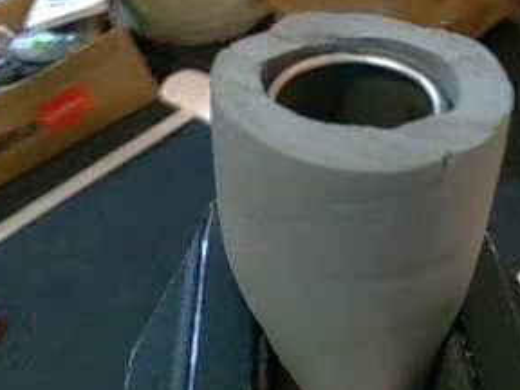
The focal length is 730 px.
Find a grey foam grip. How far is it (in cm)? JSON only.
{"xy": [352, 222], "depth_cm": 6.0}
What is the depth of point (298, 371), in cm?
7.3
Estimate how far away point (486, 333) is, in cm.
7.3
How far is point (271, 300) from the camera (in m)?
0.068
